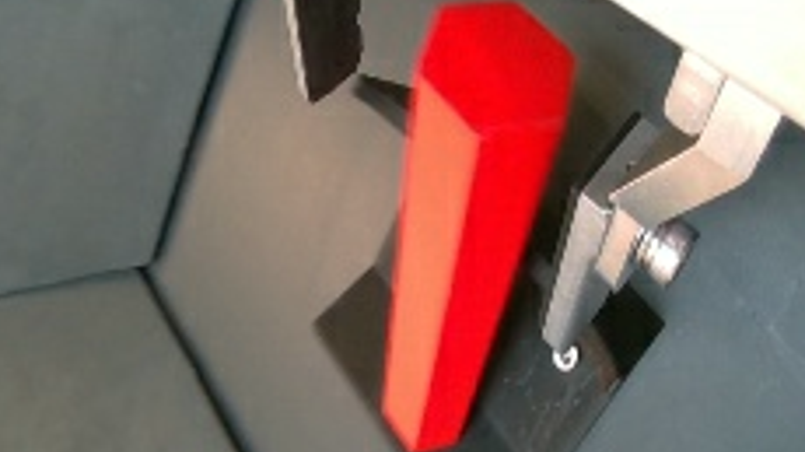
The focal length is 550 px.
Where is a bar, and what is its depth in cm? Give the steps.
Position in the image: (467, 222)
Opposite edges: (401, 217), (525, 238)
Size in the image = √((525 − 401)² + (238 − 217)²) = 126 px
Real size ≈ 3.6 cm
Depth = focal length × real size / size in the image = 550 × 3.6 / 126 = 15.7 cm
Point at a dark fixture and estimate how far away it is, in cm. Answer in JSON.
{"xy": [498, 439], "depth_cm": 25.4}
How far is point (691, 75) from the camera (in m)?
0.099
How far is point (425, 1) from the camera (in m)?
0.265
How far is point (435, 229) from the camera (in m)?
0.153
